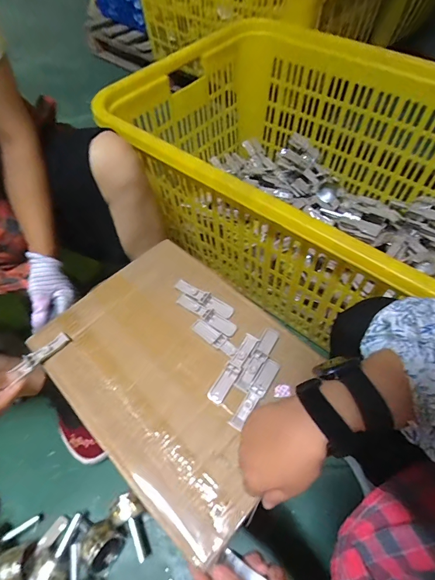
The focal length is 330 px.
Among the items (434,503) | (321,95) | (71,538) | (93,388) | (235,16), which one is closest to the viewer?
(434,503)

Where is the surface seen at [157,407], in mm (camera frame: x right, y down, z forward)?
(-77, 152, 423)

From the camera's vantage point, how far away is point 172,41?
125.6 cm

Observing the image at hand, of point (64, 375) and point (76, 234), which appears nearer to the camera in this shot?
point (64, 375)

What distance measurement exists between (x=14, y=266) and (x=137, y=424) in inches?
18.10

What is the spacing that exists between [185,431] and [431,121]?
0.865 m

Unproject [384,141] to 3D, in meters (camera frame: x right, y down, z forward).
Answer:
(0.439, -0.392, 0.866)

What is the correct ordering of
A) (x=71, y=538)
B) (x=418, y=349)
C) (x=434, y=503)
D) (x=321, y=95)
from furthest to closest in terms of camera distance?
(x=321, y=95), (x=71, y=538), (x=434, y=503), (x=418, y=349)

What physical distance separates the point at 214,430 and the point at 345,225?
67.2 centimetres

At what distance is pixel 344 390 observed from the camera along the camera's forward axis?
28.8 centimetres

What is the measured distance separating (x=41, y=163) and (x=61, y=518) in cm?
63.5

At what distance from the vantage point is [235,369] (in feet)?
1.425

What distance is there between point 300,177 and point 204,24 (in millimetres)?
626

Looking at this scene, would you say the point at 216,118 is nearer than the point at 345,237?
No

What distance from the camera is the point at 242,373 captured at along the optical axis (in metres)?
0.430

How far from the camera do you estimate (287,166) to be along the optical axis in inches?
39.95

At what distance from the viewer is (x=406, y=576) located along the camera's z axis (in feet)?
1.185

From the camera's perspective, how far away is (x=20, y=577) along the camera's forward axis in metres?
0.531

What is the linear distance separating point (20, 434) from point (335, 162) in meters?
1.090

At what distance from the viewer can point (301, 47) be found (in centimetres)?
88.6

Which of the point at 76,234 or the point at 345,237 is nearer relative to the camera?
the point at 345,237

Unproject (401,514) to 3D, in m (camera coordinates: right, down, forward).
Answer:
(0.202, 0.247, 0.362)

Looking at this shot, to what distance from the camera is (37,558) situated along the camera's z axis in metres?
0.545
